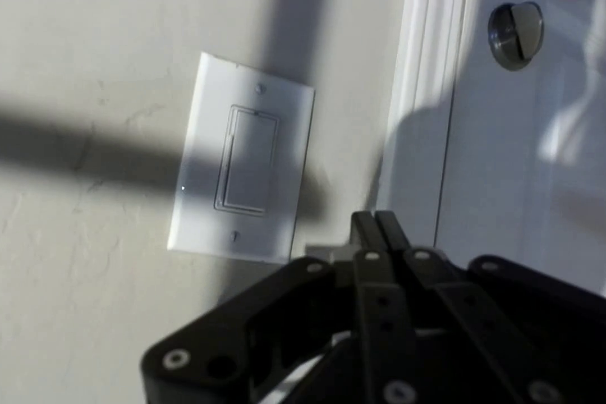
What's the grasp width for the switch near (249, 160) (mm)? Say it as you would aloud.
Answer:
thirty-two millimetres
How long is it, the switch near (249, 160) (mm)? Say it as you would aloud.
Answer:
sixty-seven millimetres
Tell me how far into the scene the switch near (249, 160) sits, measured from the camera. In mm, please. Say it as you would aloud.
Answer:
two hundred sixty-eight millimetres
